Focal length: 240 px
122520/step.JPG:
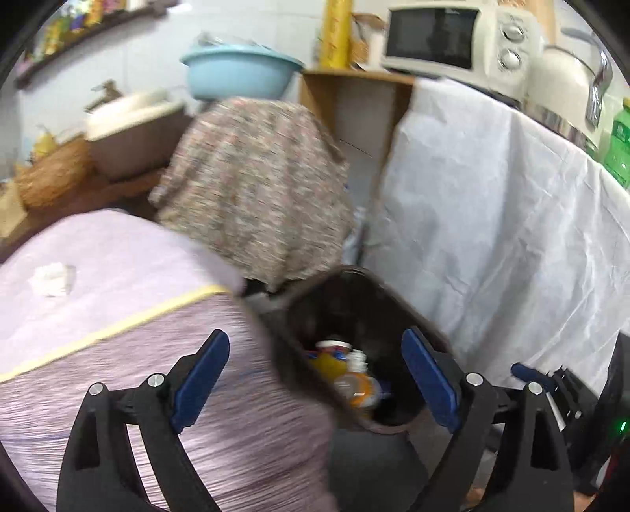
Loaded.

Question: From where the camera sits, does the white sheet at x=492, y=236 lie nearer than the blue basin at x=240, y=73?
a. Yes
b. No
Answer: a

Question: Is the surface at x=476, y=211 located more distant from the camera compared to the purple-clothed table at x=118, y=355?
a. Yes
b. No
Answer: a

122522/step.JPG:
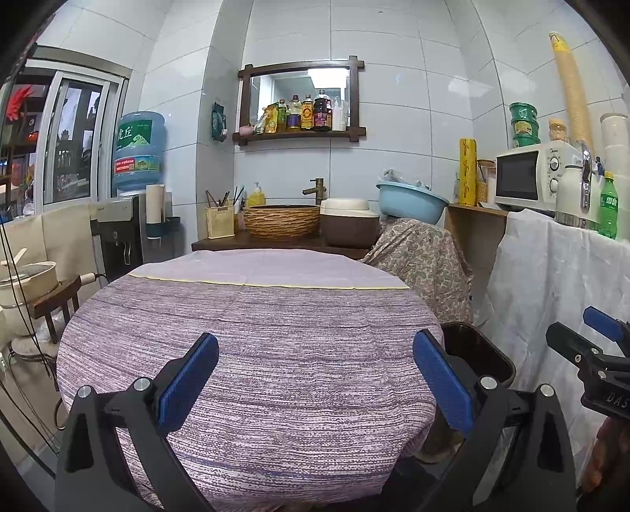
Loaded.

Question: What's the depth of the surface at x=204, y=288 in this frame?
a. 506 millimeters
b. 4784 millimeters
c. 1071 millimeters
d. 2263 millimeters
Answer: a

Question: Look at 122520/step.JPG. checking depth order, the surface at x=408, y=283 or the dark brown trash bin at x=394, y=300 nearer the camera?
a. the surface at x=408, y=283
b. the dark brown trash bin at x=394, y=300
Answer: b

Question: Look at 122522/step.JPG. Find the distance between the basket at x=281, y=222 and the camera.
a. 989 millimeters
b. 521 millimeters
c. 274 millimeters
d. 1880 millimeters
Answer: a

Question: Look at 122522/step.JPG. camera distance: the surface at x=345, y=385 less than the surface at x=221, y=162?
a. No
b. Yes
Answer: b

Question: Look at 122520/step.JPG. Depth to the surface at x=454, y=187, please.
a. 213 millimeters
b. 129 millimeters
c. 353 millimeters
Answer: c

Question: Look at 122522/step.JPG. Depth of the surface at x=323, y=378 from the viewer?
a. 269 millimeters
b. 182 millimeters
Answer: a

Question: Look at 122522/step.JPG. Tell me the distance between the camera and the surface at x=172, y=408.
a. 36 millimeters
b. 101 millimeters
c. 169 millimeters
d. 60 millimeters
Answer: d

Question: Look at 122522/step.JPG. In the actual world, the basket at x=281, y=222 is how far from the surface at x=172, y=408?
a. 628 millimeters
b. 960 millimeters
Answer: b

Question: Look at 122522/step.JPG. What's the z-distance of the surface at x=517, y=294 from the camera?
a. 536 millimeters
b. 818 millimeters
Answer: a

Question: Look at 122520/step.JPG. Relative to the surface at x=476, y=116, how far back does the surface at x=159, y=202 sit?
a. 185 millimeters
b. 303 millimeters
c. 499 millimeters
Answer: a

